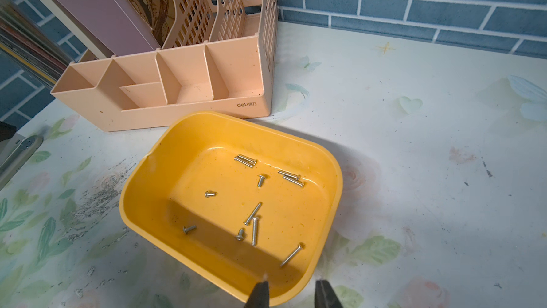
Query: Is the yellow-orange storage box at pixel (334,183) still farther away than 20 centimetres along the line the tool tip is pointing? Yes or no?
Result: no
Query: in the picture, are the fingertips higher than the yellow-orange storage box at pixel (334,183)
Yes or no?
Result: no
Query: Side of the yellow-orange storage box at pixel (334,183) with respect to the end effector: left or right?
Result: right
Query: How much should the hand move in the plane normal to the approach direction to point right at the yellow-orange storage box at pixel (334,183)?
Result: right 5.2 centimetres, then down 2.7 centimetres
